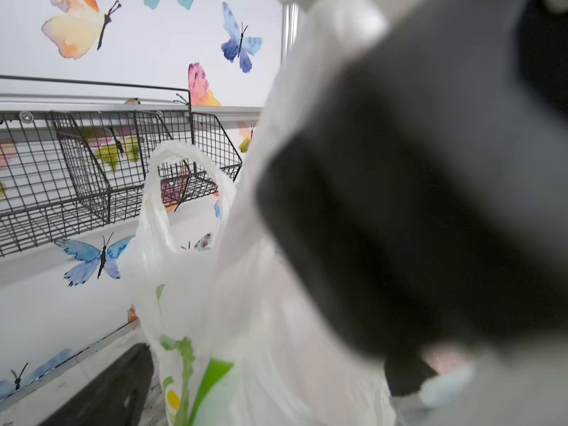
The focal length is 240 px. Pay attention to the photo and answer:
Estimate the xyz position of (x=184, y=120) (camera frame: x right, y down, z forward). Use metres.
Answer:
(-0.205, -0.176, 0.474)

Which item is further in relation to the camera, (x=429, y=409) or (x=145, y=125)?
(x=145, y=125)

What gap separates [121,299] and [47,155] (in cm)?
29.6

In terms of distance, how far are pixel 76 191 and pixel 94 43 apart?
0.22 m

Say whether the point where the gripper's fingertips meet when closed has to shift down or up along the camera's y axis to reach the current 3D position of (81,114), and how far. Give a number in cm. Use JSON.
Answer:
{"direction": "up", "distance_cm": 18.9}

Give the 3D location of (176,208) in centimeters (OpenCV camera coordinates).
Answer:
(-25.3, -0.8, 54.4)

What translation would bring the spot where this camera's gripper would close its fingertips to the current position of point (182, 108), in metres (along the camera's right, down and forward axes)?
(-0.193, -0.245, 0.365)

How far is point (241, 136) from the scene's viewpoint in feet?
2.17

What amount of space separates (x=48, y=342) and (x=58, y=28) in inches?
18.63

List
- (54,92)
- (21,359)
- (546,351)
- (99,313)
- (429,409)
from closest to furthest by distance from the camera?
(546,351) < (429,409) < (54,92) < (21,359) < (99,313)

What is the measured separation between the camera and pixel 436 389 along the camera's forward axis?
2.88 inches

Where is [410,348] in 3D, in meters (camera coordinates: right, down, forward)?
(0.041, 0.041, 0.080)

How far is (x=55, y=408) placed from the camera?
328 millimetres

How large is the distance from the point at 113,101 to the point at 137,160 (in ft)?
0.32

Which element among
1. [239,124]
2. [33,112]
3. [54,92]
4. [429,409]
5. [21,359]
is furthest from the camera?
[239,124]

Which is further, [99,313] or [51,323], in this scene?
[99,313]

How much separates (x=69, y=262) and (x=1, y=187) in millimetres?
149

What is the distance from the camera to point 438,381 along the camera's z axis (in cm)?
7.4

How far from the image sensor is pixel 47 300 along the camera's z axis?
1.221ft

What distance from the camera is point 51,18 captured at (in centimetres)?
30.6

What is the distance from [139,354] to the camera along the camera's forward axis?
0.08 metres

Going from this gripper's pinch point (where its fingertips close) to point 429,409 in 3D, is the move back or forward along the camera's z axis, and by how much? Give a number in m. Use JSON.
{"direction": "back", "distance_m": 0.019}

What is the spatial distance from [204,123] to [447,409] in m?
0.56

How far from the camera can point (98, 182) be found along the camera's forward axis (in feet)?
1.25

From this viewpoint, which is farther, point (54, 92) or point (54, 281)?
point (54, 281)

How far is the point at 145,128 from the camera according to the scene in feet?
1.39

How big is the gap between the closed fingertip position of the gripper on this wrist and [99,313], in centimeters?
52.6
